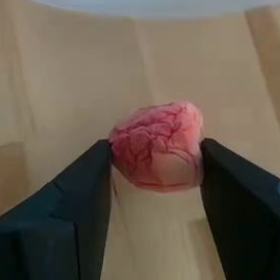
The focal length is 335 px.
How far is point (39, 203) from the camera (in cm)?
6.5
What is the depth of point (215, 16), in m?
0.133
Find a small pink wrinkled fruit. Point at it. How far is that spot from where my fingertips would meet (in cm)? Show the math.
Where the fingertips would meet: pixel (162, 156), depth ≈ 10.9 cm
Small pink wrinkled fruit: pixel (156, 146), depth ≈ 10.0 cm
Ahead = object depth − fingertip depth = 10.0 − 10.9 = -0.9 cm
Right of the fingertips ≈ -0.2 cm
Down from the fingertips ≈ -0.4 cm
Total distance = √(ahead² + right² + down²) = √((-0.9)² + (-0.2)² + (-0.4)²) = 1.0 cm
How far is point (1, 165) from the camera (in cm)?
12.6
